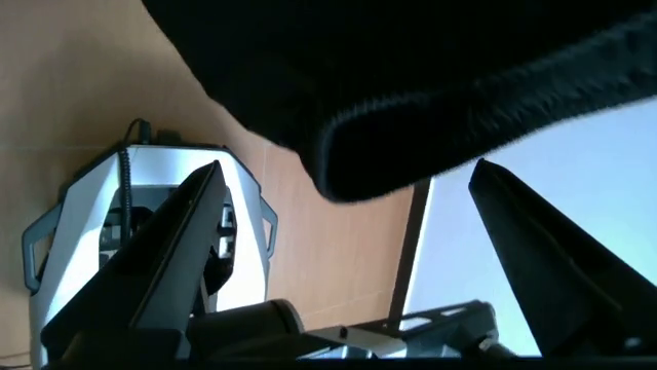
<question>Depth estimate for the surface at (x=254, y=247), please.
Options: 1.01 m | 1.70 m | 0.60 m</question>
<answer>1.01 m</answer>
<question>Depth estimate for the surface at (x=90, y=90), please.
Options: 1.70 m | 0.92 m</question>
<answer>0.92 m</answer>
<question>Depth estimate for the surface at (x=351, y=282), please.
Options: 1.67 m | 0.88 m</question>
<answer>1.67 m</answer>
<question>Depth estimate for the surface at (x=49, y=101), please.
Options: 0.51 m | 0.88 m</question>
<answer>0.88 m</answer>
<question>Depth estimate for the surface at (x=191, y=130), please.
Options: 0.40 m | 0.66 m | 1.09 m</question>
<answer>1.09 m</answer>
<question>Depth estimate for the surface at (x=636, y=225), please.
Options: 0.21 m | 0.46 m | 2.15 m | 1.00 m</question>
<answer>1.00 m</answer>
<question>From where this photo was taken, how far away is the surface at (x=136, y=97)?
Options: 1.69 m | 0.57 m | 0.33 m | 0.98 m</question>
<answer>0.98 m</answer>
